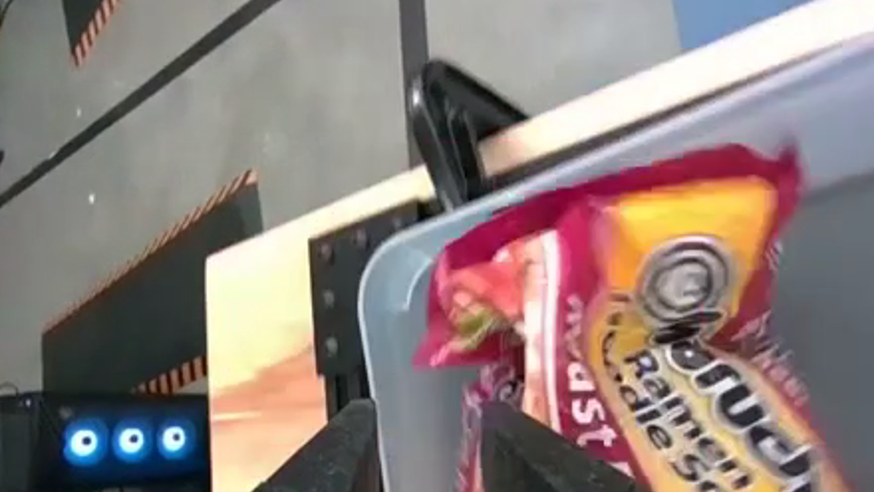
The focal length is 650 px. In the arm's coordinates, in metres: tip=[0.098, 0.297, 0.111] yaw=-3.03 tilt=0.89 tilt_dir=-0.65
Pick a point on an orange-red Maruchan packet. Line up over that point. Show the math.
Orange-red Maruchan packet: pixel (664, 368)
Going straight down, the gripper lands at: (661, 436)
Error right in the image ~ 0.020 m
Error up in the image ~ 0.015 m
Image right, in the arm's axes = (cos(yaw), sin(yaw)) = (cos(-3.03), sin(-3.03)) = (-0.994, -0.111)
Image up, in the arm's axes = (-sin(yaw), cos(yaw)) = (0.111, -0.994)
Move = error right * image right + error up * image up = 0.020 * (-0.994, -0.111) + 0.015 * (0.111, -0.994) = (-0.018, -0.017) m
Target = tip + move = (0.098, 0.297) + (-0.018, -0.017) = (0.080, 0.280) m
Length of the move = sqrt((-0.018)**2 + (-0.017)**2) = 0.025 m
Already lined up (within 0.02 m)? 0.025 >= 0.02, so no
